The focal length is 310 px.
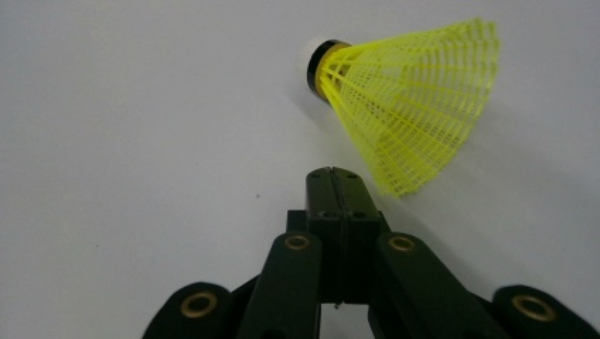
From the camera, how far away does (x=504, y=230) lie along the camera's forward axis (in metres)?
0.112

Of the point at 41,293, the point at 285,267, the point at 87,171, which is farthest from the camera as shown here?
the point at 87,171

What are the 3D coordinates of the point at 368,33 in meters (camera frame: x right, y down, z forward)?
(0.037, -0.073, 0.163)

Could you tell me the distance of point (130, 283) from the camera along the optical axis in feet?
0.427

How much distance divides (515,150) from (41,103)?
254mm

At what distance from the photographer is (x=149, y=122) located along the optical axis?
0.541ft

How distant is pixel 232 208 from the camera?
136 mm

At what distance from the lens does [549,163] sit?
11.9cm

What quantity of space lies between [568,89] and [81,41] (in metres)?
0.275

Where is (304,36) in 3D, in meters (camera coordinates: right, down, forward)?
(0.003, -0.074, 0.170)

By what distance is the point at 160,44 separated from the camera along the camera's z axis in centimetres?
18.9

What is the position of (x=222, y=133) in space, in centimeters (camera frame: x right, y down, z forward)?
(-3.8, -1.8, 15.3)

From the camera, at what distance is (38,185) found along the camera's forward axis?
160 millimetres

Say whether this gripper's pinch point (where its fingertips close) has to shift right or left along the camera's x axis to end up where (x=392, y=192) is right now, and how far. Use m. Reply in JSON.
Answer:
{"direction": "right", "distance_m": 0.029}

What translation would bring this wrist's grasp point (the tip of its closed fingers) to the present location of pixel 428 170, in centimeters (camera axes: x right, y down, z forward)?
(4.4, -0.6, 1.5)

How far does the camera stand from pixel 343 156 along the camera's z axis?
0.137m

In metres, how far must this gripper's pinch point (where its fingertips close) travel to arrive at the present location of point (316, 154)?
0.030

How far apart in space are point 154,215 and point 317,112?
0.295 feet

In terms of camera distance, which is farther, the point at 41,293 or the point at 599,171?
the point at 41,293

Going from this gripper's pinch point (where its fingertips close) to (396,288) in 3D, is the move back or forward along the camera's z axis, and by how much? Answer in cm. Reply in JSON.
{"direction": "back", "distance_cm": 5.4}

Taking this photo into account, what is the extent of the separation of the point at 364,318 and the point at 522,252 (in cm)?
6.1

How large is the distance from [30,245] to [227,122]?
4.35 inches

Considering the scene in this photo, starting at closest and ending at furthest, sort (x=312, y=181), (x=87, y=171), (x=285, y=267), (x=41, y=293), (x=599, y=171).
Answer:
(x=285, y=267) → (x=312, y=181) → (x=599, y=171) → (x=41, y=293) → (x=87, y=171)

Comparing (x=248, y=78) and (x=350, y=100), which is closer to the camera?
(x=350, y=100)

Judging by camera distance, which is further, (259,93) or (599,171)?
(259,93)

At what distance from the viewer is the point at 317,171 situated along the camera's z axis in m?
0.106

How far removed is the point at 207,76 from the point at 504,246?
160mm
